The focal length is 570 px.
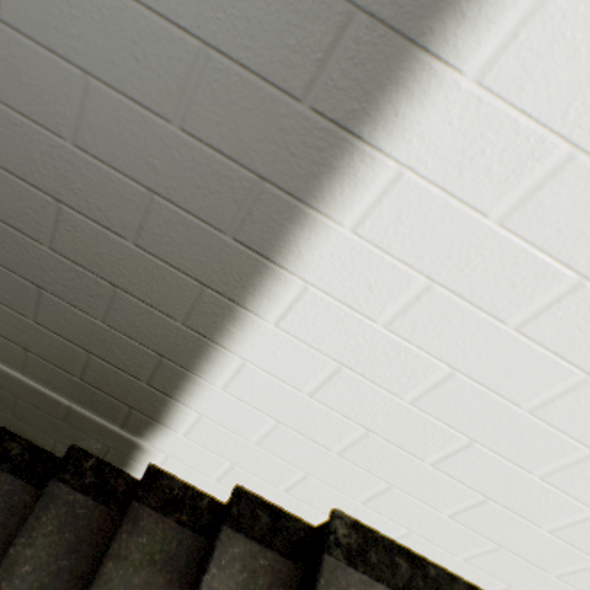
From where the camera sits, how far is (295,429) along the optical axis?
1681mm

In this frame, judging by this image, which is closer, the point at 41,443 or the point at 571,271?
the point at 571,271

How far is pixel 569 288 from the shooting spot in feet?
3.95

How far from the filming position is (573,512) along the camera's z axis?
162cm

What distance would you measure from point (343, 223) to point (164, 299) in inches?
20.5

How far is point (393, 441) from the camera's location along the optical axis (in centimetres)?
161

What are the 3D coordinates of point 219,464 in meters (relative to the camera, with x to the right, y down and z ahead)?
(-0.27, 0.60, 1.92)

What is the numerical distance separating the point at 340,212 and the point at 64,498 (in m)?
1.50

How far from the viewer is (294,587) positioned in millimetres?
1825

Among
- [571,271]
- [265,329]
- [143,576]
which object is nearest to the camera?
[571,271]

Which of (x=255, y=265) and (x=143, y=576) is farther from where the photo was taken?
(x=143, y=576)

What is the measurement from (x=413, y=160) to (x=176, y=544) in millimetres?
1487

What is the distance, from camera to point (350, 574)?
1.77 metres

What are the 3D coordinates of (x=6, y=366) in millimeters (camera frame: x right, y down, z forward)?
(-1023, 251, 1855)

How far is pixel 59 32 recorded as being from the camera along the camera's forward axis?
1.09 m

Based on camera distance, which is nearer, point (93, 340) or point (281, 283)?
point (281, 283)

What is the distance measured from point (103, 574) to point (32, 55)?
1502mm

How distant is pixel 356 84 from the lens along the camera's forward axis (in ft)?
3.43

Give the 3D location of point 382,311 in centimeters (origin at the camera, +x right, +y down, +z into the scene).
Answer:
(18, 5, 133)

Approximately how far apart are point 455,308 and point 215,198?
0.56 meters

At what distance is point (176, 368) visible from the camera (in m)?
1.63

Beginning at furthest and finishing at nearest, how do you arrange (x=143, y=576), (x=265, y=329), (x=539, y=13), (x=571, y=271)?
(x=143, y=576), (x=265, y=329), (x=571, y=271), (x=539, y=13)

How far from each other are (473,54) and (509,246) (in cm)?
35
